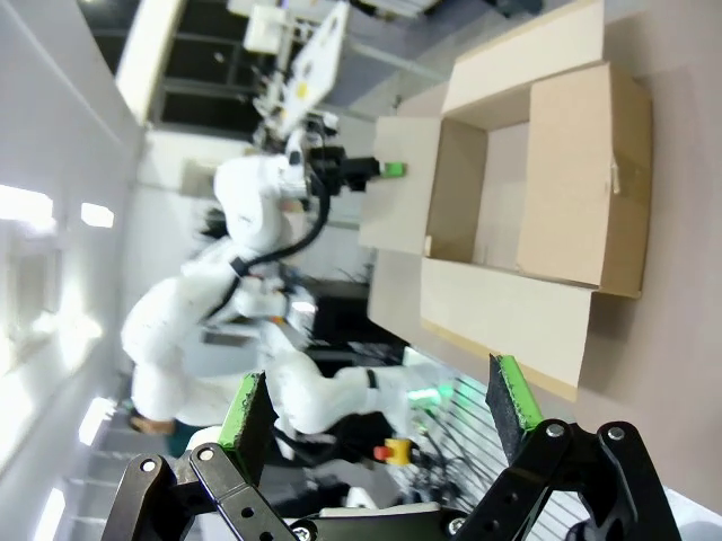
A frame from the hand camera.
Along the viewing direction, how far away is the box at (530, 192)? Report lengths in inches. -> ~17.9 inches
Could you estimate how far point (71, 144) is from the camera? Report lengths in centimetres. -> ~266.6 centimetres
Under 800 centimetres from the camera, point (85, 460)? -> yes
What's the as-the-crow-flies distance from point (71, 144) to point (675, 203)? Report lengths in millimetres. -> ~3728 millimetres
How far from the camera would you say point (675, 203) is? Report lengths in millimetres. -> ~361 millimetres
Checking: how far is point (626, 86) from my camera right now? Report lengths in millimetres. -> ~347 millimetres
